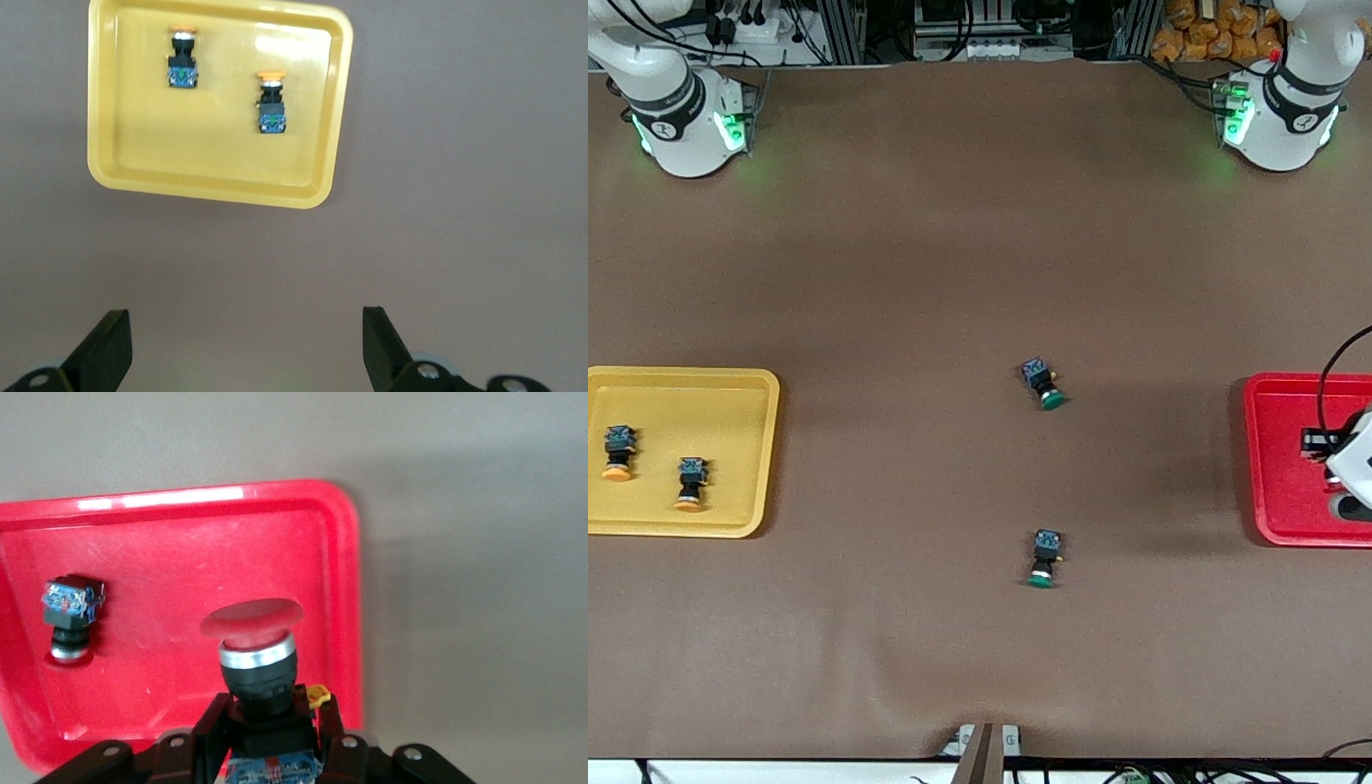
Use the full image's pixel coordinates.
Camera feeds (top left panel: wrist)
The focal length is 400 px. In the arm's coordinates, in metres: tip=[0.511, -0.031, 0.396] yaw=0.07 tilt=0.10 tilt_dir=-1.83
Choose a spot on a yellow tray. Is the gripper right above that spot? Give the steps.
Yellow tray: pixel (108, 129)
Where the gripper would land: (271, 153)
Offset right in the image ≈ -0.223 m
Offset up in the image ≈ 0.038 m
Image right, in the arm's axes = (cos(yaw), sin(yaw)) = (cos(0.07), sin(0.07)) = (0.998, 0.070)
Image up, in the arm's axes = (-sin(yaw), cos(yaw)) = (-0.070, 0.998)
Move = offset right · image right + offset up · image up = -0.223 · (0.998, 0.070) + 0.038 · (-0.070, 0.998) = (-0.225, 0.022) m
Goal = tip + move = (0.511, -0.031) + (-0.225, 0.022) = (0.286, -0.009) m
Distance to move = √((-0.225)² + 0.022²) = 0.226 m
Lined up (within 0.02 m)? 0.226 ≥ 0.02, so no
